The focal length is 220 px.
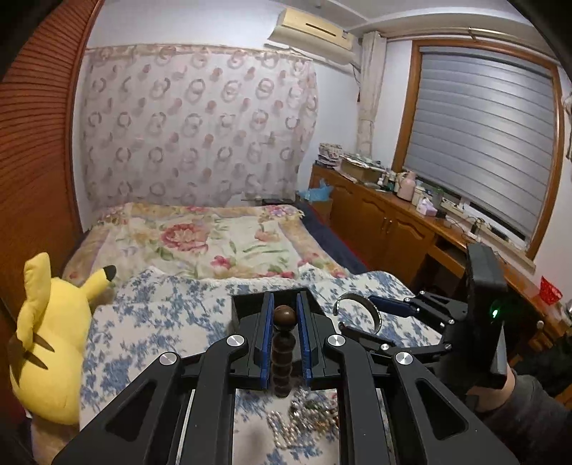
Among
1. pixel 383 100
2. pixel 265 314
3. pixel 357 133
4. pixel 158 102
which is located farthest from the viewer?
pixel 357 133

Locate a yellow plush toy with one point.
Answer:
[54, 340]

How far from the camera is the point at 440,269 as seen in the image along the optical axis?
1.319 m

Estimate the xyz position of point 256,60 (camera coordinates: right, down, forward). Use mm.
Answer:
(-269, -1668, 1487)

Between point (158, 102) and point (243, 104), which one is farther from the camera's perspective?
point (243, 104)

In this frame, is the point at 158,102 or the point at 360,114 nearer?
the point at 158,102

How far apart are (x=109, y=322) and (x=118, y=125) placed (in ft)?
6.277

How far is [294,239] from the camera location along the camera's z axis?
3.971ft

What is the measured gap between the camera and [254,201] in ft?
7.336

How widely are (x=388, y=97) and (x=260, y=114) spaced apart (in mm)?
1304

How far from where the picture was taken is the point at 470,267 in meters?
0.151

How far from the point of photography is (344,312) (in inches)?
15.61

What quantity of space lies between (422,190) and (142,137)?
235.5 cm

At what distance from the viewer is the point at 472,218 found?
117.9 centimetres

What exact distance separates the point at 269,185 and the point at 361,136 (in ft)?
3.573

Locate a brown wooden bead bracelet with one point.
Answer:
(282, 352)

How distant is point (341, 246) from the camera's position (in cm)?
121.9

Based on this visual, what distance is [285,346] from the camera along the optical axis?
11.0 cm

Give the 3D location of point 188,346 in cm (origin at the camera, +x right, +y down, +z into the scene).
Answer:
(-14.4, 15.2, 27.7)
